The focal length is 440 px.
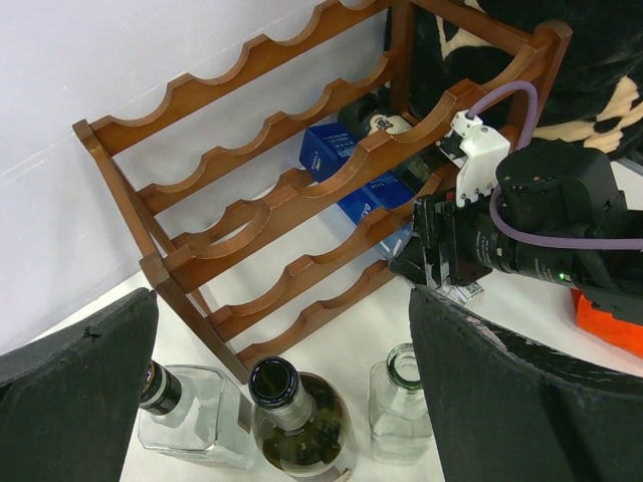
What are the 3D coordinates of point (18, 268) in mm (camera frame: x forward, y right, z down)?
(524, -389, 35)

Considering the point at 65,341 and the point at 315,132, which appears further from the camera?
the point at 315,132

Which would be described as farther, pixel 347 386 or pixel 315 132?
pixel 315 132

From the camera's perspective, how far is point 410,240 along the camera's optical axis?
47.3cm

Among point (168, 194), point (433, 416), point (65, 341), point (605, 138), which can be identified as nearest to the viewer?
point (65, 341)

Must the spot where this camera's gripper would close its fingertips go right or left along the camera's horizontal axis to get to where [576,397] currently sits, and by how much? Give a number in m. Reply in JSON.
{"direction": "right", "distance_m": 0.051}

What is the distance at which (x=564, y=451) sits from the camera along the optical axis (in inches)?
2.71

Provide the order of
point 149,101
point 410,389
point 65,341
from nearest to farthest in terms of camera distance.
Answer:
point 65,341, point 410,389, point 149,101

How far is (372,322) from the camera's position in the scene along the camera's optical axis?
555mm

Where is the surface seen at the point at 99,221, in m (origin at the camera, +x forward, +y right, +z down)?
(0.554, -0.295, -0.026)

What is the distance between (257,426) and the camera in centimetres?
31.8

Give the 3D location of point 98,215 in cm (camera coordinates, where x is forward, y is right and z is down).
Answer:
(54.8, -29.3, -3.4)

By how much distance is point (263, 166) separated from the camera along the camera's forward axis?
26.48 inches

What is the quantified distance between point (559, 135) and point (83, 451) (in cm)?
62.4

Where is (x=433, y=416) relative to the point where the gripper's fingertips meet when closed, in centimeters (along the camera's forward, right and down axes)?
(-2.2, 4.6, 3.1)

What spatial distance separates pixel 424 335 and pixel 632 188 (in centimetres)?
64.1

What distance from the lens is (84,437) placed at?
0.091 m

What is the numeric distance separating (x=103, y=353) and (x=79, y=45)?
42.6 centimetres

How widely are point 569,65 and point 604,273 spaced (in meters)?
0.245

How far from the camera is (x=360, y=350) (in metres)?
0.536

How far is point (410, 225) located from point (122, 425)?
41.8 centimetres

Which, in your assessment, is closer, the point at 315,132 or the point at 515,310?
the point at 515,310

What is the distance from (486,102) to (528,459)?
38.1 cm

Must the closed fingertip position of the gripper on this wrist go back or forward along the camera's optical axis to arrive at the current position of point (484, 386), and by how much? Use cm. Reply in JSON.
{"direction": "back", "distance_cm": 5.4}

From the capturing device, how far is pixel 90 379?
93 mm

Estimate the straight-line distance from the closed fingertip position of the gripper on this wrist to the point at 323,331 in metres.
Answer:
0.418

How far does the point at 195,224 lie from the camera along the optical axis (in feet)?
2.169
